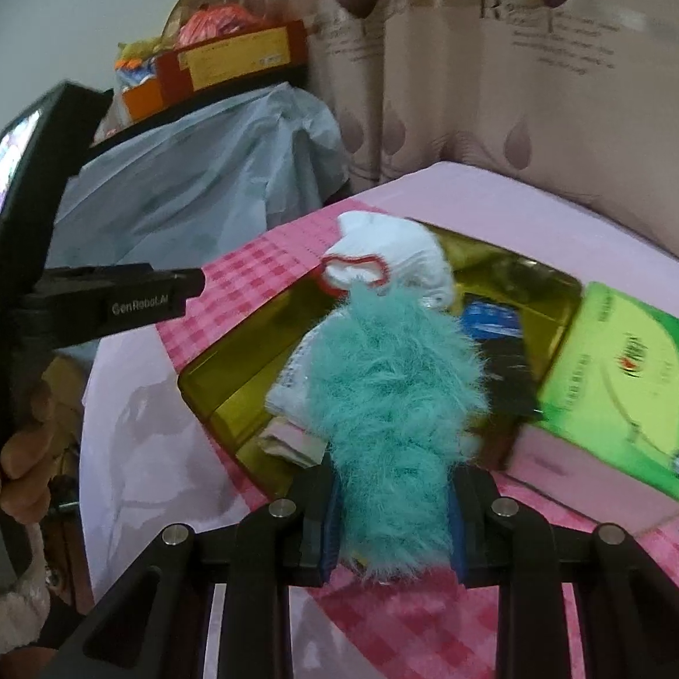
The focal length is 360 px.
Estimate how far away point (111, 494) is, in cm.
18.7
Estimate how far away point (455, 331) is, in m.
0.129
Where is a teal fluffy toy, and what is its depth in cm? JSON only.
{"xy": [393, 387], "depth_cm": 11.5}
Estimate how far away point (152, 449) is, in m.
0.214
